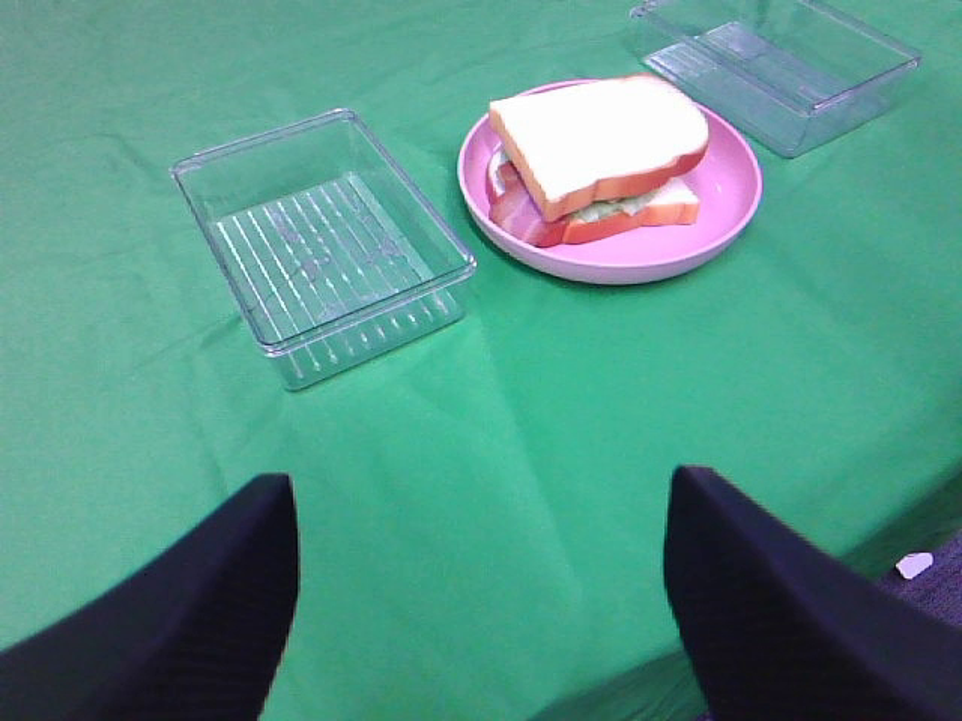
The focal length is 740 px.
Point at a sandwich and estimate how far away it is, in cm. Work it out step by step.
Location: (592, 158)
Endpoints: (487, 178), (707, 143)
Size in pixels = sqrt((707 - 487)**2 + (178 - 143)**2) = 223 px
Real size ~ 15.0 cm
Distance from the camera = focal length * real size / size in pixels = 740 * 15.0 / 223 = 49.8 cm
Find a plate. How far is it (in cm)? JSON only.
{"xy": [726, 179], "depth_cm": 53.8}
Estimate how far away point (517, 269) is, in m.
0.501
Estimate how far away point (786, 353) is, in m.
0.452
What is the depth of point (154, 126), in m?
0.610
